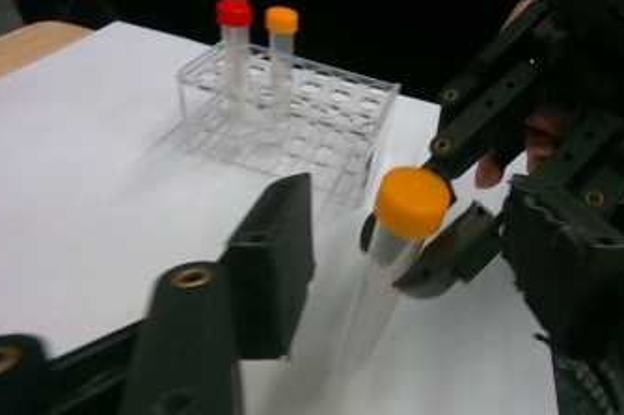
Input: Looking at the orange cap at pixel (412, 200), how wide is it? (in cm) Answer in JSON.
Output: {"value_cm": 2.0}
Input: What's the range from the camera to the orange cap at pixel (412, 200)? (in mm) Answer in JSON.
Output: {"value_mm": 117}
